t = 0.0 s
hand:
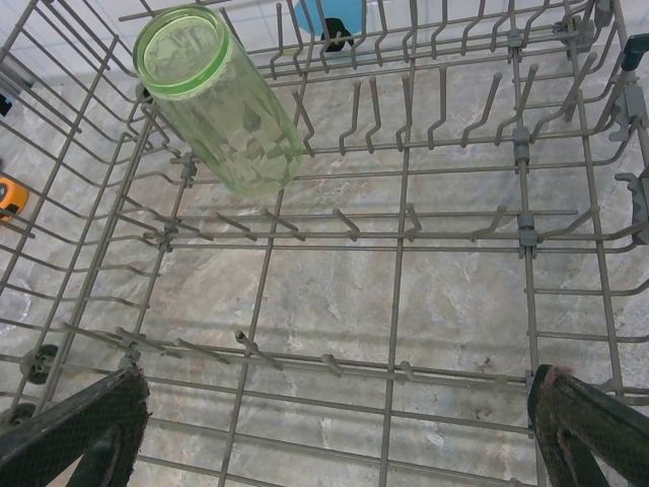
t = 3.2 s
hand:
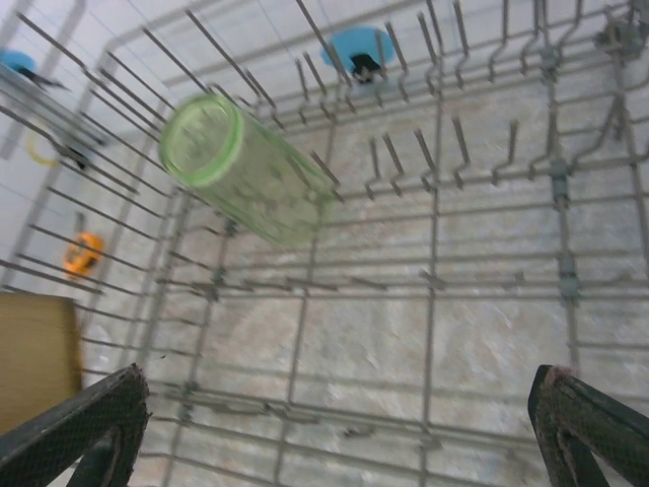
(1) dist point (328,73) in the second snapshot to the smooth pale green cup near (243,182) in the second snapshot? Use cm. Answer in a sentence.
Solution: Going straight from point (328,73) in the second snapshot to the smooth pale green cup near (243,182) in the second snapshot covers 29.8 centimeters.
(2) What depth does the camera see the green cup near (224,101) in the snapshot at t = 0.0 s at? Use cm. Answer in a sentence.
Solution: The green cup near (224,101) in the snapshot at t = 0.0 s appears at a camera distance of 24.0 centimeters.
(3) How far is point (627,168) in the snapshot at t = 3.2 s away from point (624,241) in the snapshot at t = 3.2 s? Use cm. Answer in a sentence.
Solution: The estimated distance from point (624,241) in the snapshot at t = 3.2 s to point (627,168) in the snapshot at t = 3.2 s is 6.2 centimeters.
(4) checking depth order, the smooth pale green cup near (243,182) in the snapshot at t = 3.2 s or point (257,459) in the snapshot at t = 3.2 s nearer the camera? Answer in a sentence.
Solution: Looking at the smooth pale green cup near (243,182) in the snapshot at t = 3.2 s and point (257,459) in the snapshot at t = 3.2 s, the camera sits closer to the smooth pale green cup near (243,182) in the snapshot at t = 3.2 s.
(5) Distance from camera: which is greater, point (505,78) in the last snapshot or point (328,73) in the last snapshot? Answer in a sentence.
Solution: From the camera's viewpoint, the farther of point (505,78) in the last snapshot and point (328,73) in the last snapshot is point (328,73) in the last snapshot.
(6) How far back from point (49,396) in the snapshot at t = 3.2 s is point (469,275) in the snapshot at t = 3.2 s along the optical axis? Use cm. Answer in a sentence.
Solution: The distance from the camera to point (469,275) in the snapshot at t = 3.2 s minus the distance to point (49,396) in the snapshot at t = 3.2 s comes out to 15.2 centimeters.
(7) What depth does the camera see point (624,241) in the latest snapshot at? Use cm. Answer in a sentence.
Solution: The photo places point (624,241) in the latest snapshot at a depth of 28.0 centimeters.
